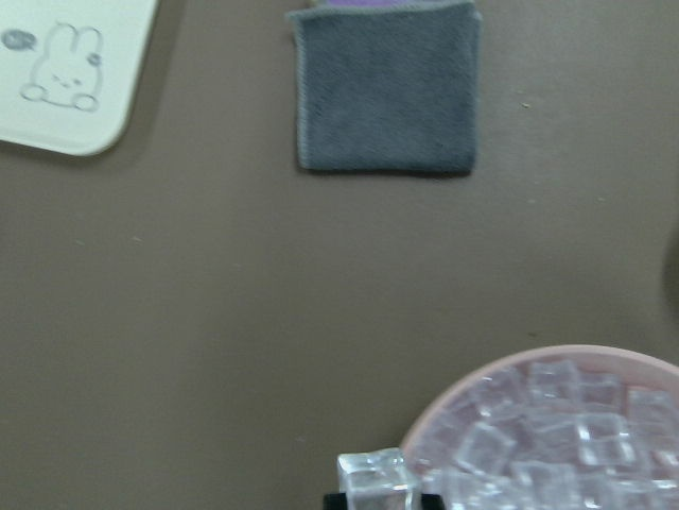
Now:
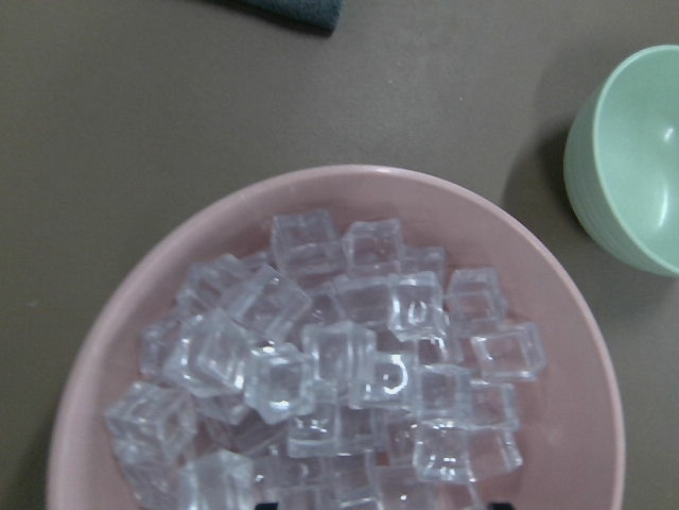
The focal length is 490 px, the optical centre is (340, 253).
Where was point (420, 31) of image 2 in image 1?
[550, 145]
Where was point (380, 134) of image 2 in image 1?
[530, 250]
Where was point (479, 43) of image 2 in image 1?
[609, 139]
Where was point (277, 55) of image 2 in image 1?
[430, 204]
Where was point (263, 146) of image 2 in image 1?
[433, 283]
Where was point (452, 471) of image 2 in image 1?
out of view
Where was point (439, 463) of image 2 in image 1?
out of view
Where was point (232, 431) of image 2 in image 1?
out of view
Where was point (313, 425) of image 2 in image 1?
out of view
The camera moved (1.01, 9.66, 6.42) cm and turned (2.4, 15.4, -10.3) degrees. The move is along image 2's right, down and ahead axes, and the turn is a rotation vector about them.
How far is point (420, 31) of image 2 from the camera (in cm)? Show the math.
In image 1: (550, 145)
Lens distortion: small
Without the rotation = (550, 145) rotated by (-2.4, -15.4, 10.3) degrees = (419, 198)
Disparity in y = 198 − 31 = 167 px
Pixels from centre = 198 − 253 = -55 px
Depth = (focal length × move down − pixels from centre × move ahead) ÷ disparity = (490 × 9.66 − (-55) × 6.42) ÷ 167 = (4733.4 − (-353.1)) ÷ 167 = 5086.5 ÷ 167 = 30.5 cm
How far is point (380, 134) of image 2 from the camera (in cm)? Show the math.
In image 1: (530, 250)
Lens distortion: small
Without the rotation = (530, 250) rotated by (-2.4, -15.4, 10.3) degrees = (386, 291)
Disparity in y = 291 − 134 = 157 px
Pixels from centre = 291 − 253 = 38 px
Depth = (focal length × move down − pixels from centre × move ahead) ÷ disparity = (490 × 9.66 − 38 × 6.42) ÷ 157 = (4733.4 − 243.96) ÷ 157 = 4489.44 ÷ 157 = 28.6 cm
